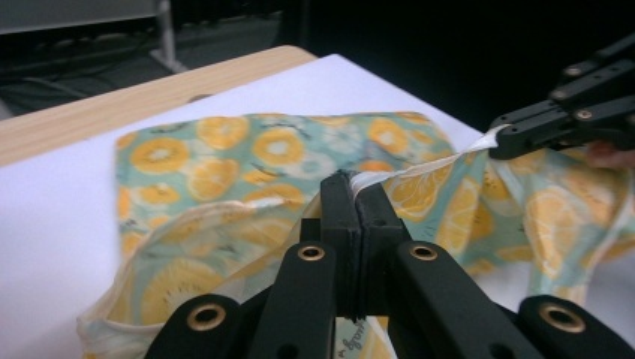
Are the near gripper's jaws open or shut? They're shut, or very nearly so.
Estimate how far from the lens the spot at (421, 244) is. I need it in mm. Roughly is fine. 73 mm
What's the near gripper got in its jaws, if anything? the pale edge of the patterned fabric
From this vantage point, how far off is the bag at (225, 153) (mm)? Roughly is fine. 313 mm
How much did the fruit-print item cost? I can't tell its price from the photo.
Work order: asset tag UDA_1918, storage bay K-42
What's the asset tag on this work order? The asset tag is UDA_1918.
